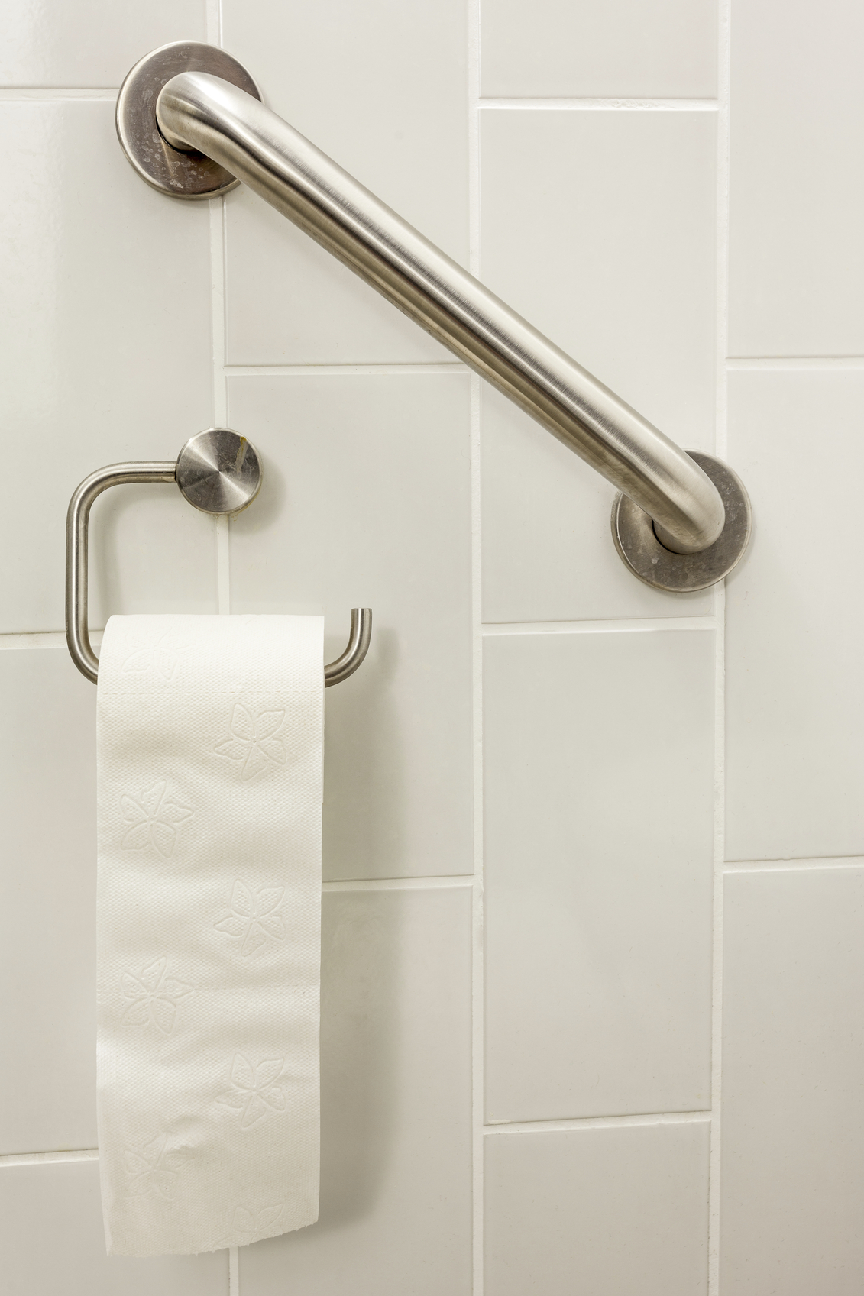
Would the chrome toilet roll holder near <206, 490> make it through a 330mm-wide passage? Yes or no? Yes.
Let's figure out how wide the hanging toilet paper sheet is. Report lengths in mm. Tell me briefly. Around 92mm, I'd say.
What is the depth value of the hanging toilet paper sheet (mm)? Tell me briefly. 489mm.
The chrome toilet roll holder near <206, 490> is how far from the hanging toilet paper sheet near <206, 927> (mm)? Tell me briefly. About 192mm.
